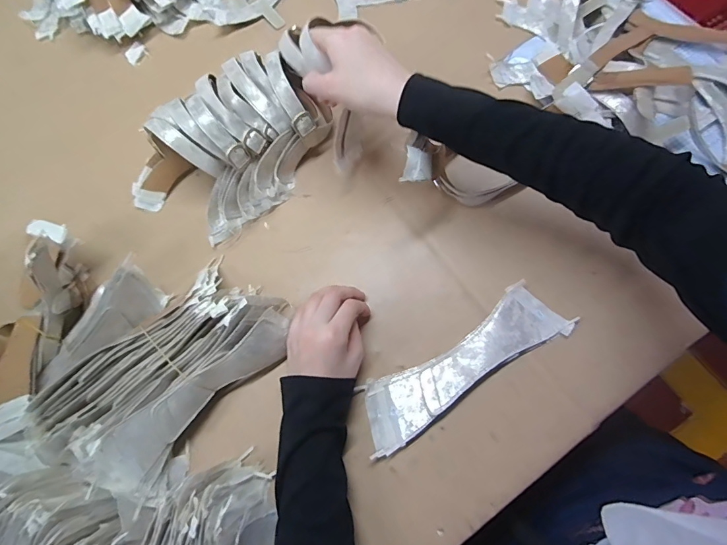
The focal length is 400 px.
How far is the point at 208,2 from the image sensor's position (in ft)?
1.91

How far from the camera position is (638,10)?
19.99 inches

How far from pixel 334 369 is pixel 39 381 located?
0.29 metres

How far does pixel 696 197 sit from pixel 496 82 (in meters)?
0.29

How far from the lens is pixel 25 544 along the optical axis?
0.35 metres

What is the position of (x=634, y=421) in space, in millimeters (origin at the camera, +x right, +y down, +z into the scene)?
(379, 209, 564)

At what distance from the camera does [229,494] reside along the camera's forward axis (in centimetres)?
36.9

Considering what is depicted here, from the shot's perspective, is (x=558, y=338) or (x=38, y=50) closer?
(x=558, y=338)

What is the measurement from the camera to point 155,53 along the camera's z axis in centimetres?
57.1

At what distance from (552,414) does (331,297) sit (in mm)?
247

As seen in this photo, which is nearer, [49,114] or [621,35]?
[621,35]

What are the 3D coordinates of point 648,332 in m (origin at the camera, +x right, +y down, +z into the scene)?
(0.284, 0.060, 0.403)

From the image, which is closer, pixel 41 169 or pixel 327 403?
pixel 327 403

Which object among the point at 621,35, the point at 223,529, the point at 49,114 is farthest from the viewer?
the point at 49,114

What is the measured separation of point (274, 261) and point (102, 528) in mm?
297

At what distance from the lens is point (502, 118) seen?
0.35 m

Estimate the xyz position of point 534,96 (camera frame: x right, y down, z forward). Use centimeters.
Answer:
(20.8, -21.6, 49.3)

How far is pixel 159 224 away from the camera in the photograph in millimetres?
499

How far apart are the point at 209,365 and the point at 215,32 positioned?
0.47 m

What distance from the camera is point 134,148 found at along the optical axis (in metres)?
0.55

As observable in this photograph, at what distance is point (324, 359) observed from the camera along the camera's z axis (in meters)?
0.37

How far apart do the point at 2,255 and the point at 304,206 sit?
1.261 ft

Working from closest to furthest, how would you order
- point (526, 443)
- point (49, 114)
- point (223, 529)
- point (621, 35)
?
point (223, 529), point (526, 443), point (621, 35), point (49, 114)
